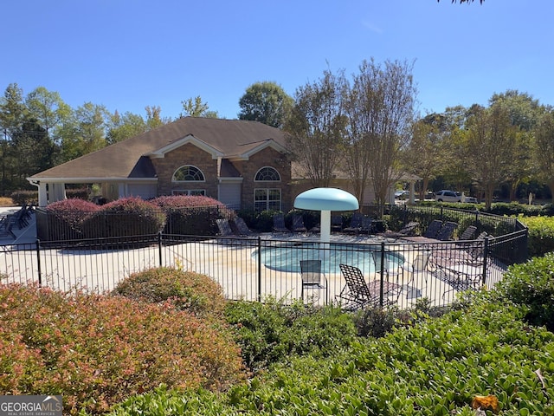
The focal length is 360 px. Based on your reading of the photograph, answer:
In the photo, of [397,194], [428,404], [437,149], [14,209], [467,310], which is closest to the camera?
[428,404]

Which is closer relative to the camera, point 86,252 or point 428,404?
point 428,404

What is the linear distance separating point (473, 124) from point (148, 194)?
24238 millimetres

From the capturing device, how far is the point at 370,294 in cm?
808

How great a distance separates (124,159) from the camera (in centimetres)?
2108

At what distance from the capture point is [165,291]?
6156 millimetres

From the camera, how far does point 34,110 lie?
49094 millimetres

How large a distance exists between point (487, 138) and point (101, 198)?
27.0 metres

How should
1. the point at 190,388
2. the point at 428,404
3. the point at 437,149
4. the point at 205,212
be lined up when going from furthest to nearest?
the point at 437,149 → the point at 205,212 → the point at 190,388 → the point at 428,404

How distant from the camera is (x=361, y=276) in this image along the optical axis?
764 cm

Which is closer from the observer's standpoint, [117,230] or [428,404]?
[428,404]

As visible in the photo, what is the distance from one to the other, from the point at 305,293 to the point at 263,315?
3.23 meters

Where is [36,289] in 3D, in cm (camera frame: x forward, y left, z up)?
(504, 336, -113)

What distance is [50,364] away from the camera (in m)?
3.19

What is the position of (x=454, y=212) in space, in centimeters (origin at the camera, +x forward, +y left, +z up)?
(1698, -834, -22)

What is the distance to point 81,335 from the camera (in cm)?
355

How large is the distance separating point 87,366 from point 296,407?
1902 millimetres

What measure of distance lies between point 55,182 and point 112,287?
12.7 m

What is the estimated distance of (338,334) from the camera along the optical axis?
17.8ft

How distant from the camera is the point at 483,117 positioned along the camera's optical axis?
2609 centimetres

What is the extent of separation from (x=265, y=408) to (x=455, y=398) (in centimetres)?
133

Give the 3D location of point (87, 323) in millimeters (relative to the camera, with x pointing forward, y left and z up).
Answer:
(3854, 2022, -1236)
